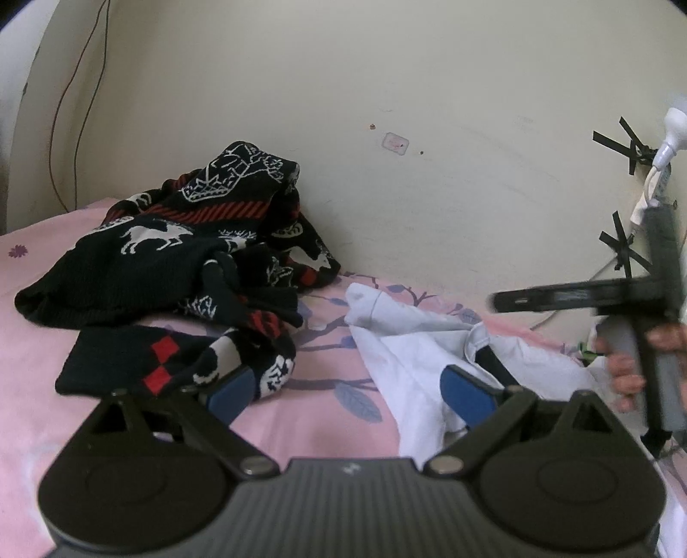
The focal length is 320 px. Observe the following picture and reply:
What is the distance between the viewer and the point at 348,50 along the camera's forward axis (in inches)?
14.05

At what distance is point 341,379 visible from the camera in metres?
0.248

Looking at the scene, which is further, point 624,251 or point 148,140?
point 624,251

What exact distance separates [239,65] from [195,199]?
23.4cm

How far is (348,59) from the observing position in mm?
363

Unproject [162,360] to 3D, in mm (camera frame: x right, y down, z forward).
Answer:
(-123, 43, 179)

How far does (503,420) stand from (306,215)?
42.2cm

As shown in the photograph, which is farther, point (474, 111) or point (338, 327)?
point (474, 111)

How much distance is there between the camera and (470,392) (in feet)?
0.374

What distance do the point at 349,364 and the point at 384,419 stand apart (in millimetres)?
66

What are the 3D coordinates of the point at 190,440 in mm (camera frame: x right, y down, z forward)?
(-42, 38, 70)

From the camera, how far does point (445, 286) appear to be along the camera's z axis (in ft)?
1.638

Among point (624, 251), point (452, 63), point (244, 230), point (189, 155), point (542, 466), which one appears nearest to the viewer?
point (542, 466)

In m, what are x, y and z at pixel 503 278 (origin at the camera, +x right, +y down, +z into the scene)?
(0.255, -0.028, 0.493)

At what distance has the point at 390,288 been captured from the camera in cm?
47.8

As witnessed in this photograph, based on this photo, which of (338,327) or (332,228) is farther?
(332,228)

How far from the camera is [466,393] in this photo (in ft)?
0.385

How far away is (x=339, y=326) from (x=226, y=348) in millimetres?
157

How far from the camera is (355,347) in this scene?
0.998 ft

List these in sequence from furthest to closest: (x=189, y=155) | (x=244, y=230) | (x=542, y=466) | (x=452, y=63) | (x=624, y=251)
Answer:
(x=624, y=251) → (x=189, y=155) → (x=452, y=63) → (x=244, y=230) → (x=542, y=466)

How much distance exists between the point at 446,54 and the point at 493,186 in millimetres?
219

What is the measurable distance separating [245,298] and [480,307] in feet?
1.357

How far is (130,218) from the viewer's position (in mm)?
261
